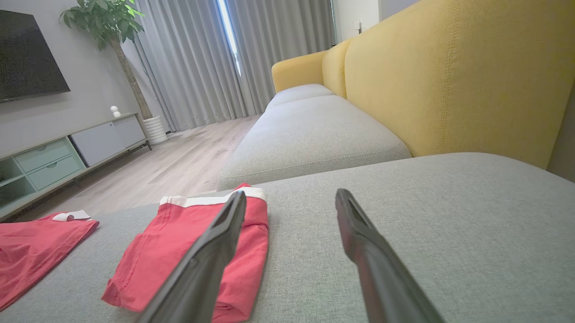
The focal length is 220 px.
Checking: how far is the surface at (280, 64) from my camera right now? 2.6 m
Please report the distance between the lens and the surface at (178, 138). 3.2 m
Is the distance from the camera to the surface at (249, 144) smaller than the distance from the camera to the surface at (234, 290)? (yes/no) no
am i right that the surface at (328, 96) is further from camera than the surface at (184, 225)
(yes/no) yes
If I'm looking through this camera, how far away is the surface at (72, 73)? 2.3 m
